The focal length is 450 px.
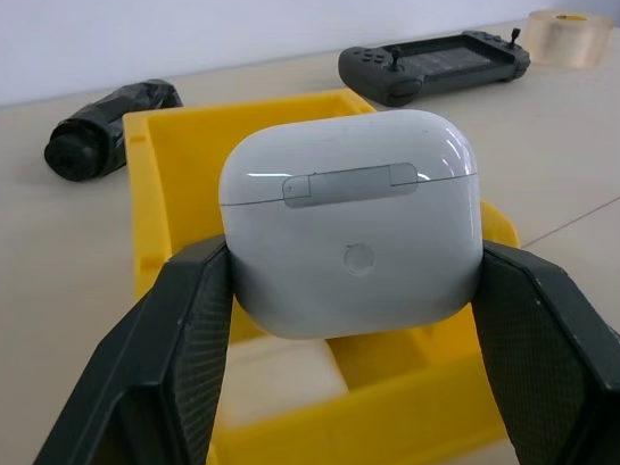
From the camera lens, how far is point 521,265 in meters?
0.079

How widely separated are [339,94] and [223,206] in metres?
0.192

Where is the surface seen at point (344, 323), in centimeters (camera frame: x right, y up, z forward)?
(0.7, -1.8, 9.1)

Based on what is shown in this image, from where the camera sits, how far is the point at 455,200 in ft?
0.282

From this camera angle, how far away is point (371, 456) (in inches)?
5.02

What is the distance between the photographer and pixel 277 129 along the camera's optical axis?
0.301ft

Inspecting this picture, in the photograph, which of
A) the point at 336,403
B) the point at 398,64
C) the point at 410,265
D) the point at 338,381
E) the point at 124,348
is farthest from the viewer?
the point at 398,64

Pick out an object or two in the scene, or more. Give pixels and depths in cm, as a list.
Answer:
- closed white case (350, 219): 8.7 cm

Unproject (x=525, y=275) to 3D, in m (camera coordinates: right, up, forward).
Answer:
(0.037, -0.007, 0.075)

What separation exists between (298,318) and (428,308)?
26 millimetres

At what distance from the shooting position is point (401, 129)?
8.6cm

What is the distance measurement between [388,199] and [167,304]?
0.144ft

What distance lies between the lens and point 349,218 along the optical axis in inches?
3.42

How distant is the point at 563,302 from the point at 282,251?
0.050 meters

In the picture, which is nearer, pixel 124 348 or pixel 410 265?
pixel 124 348

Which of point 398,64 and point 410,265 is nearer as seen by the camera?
point 410,265

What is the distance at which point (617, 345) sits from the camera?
0.194 feet

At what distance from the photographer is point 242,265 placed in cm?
9.3
